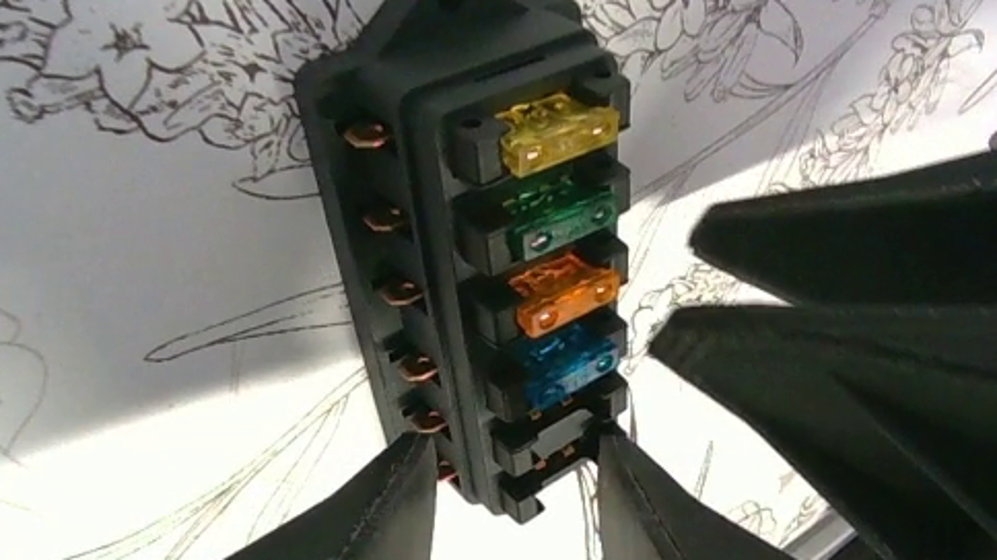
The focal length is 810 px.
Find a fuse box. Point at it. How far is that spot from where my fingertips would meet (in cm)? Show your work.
Where the fingertips would meet: pixel (488, 450), depth ≈ 15.0 cm
Fuse box: pixel (468, 122), depth ≈ 11.6 cm
Ahead = object depth − fingertip depth = 11.6 − 15.0 = -3.4 cm
Right of the fingertips ≈ -0.1 cm
Down from the fingertips ≈ -5.1 cm
Straight-line distance = √(ahead² + right² + down²) = √((-3.4)² + (-0.1)² + (-5.1)²) = 6.1 cm
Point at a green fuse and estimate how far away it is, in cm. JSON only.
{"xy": [555, 211], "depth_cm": 12.7}
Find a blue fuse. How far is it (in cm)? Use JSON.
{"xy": [569, 359], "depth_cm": 14.5}
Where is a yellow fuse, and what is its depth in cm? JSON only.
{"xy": [555, 128], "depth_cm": 11.9}
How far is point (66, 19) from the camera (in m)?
0.103
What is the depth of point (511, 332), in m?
0.134
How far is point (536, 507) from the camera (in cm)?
16.6
